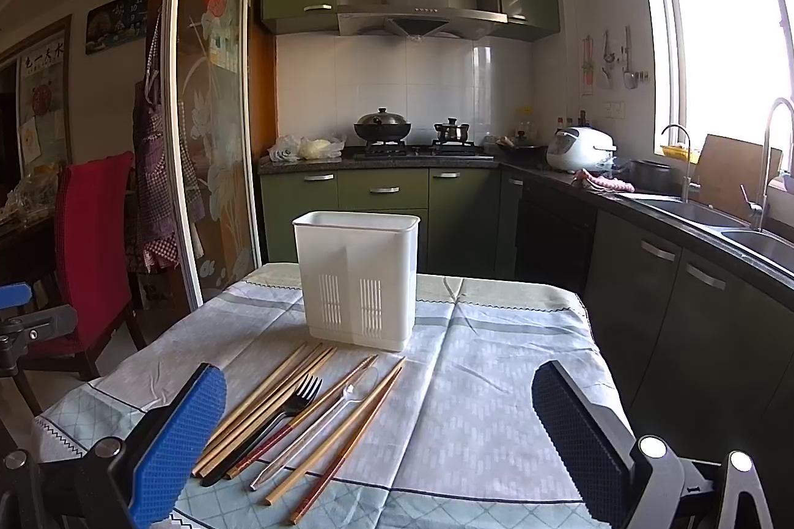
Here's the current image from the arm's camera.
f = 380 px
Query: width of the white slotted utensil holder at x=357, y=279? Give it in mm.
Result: 142 millimetres
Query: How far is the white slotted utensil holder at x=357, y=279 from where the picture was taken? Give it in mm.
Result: 429 millimetres
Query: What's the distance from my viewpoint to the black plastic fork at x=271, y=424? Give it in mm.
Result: 335 millimetres
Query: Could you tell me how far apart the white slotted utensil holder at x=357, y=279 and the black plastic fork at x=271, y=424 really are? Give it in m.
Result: 0.186 metres
